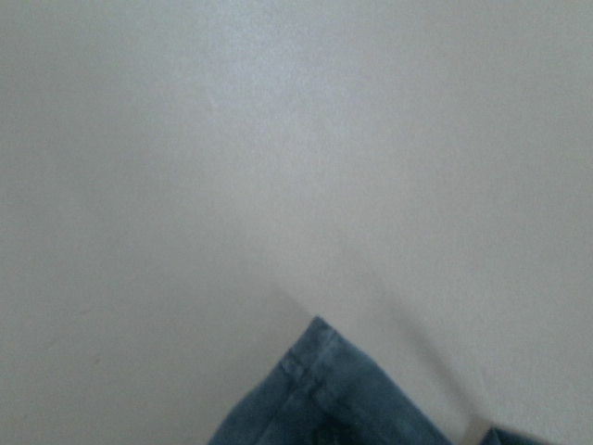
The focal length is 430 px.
Q1. Could you check which is nearer to the camera, point (519, 32) or point (574, 319)?
A1. Point (574, 319).

Q2. What's the depth of point (107, 106) in this frame? Give it in centimeters. Round it.
A2. 21 centimetres.

Q3. At what distance from the camera does point (398, 389) appear? Give it in centimeters. Round it.
A3. 18 centimetres.

Q4. Now find how far point (574, 319) is from point (519, 32). Give it in centimeters. Round it.
A4. 14 centimetres.

Q5. Depth estimate for point (95, 302), please. Give it in centimeters. Round it.
A5. 19 centimetres.

Q6. what is distance between point (95, 302) and point (574, 195)
Give it in centimeters. Round it.
A6. 22 centimetres.

